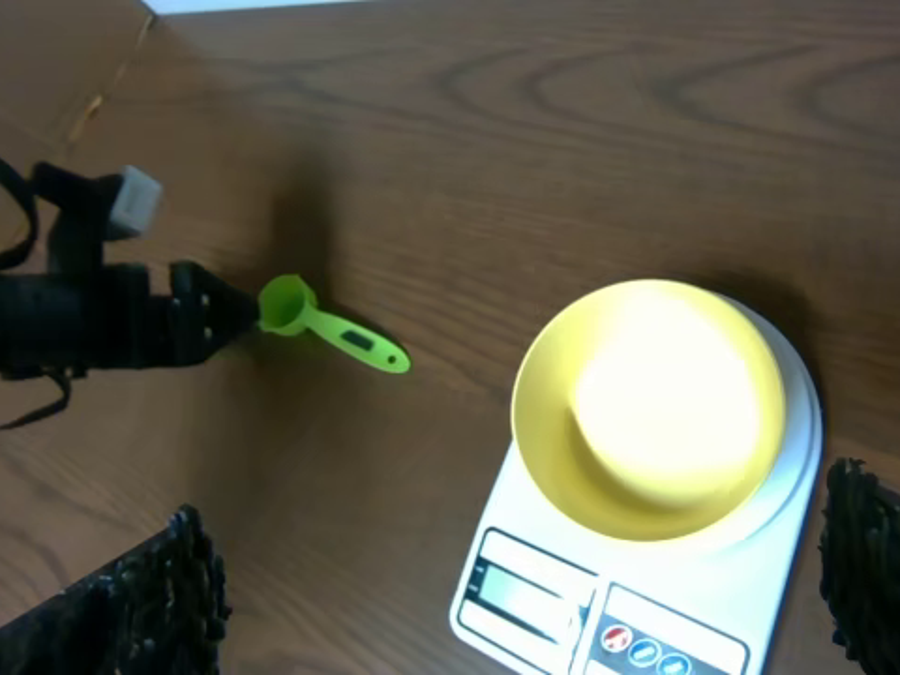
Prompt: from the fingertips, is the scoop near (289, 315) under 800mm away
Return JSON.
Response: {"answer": true}

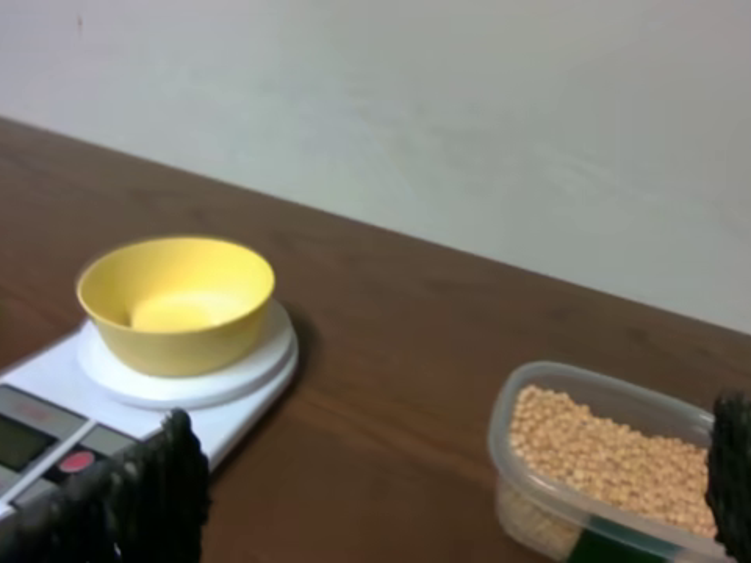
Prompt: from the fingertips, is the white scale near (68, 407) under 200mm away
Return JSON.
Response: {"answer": false}

